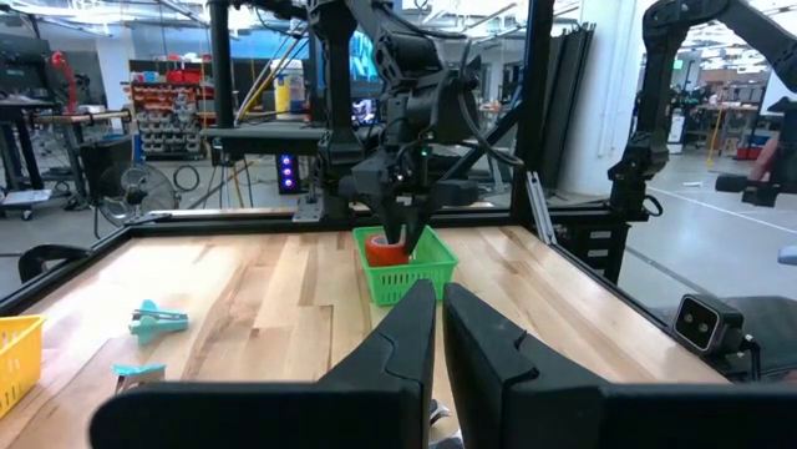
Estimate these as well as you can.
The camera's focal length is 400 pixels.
<question>Toward which side of the frame must the teal staple remover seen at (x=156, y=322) be moved to get to the green basket seen at (x=396, y=282)? Say left or right.</question>
<answer>Right</answer>
<question>As seen in this image, should the gripper go up or down to move toward the teal staple remover?</question>
<answer>Down</answer>
